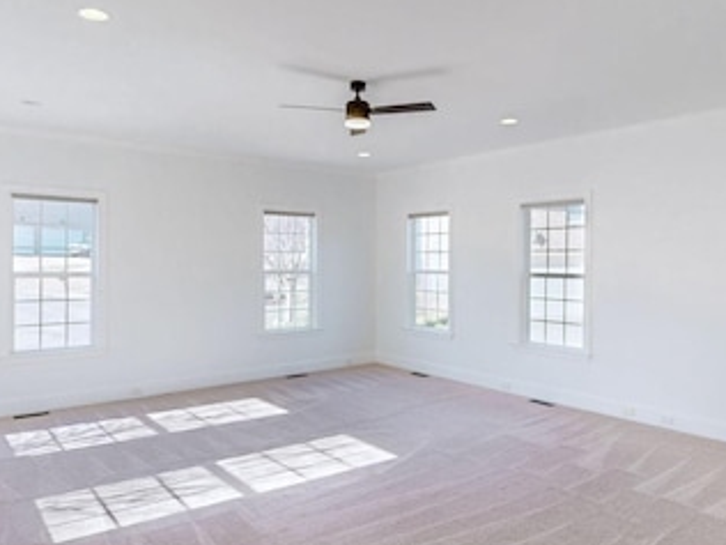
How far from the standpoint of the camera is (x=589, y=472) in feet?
14.0

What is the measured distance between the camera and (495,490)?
13.0 ft

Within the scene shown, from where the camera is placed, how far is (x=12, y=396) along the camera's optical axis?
19.3 feet

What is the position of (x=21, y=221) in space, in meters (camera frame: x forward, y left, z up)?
(6.02, 3.36, 0.50)

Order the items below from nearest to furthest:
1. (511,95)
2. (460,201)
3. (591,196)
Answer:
(511,95) < (591,196) < (460,201)

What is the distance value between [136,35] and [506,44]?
83.3 inches

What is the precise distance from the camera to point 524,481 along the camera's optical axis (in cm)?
411

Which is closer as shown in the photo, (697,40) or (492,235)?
(697,40)

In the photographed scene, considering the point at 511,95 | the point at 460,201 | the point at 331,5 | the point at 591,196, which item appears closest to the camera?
the point at 331,5

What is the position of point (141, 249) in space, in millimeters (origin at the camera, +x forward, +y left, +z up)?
(6605, 2401, 255)

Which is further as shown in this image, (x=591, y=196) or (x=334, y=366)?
(x=334, y=366)

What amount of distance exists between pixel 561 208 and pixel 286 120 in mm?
3050

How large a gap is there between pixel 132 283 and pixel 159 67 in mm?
3204

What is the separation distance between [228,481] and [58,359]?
2.94 metres

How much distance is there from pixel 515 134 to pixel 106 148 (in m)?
4.22

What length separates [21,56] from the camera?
3.77 meters

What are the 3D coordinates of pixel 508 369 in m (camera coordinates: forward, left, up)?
(6.74, -1.65, -1.08)

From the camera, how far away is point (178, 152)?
22.3 feet

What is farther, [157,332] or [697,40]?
[157,332]

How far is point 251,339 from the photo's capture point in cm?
745

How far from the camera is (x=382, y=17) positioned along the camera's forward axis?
3063mm

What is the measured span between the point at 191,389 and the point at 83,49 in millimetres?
4243

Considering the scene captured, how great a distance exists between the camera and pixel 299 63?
3.80 m
